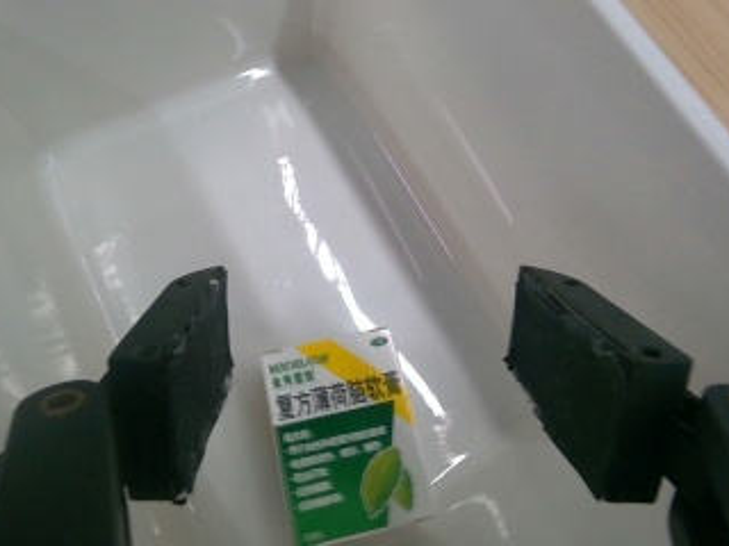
- Using depth, how far is point (413, 171) from point (124, 299) in inches? Just the number.
= 5.7
- Find the depth of point (254, 490). (in inches) Just the number.
= 7.7
- Length of the straight line joining point (481, 522) and point (420, 142) in inches? Just the number.
= 6.5
- Tell me the distance from the camera to point (420, 142). (in inches) Just the number.
= 9.0
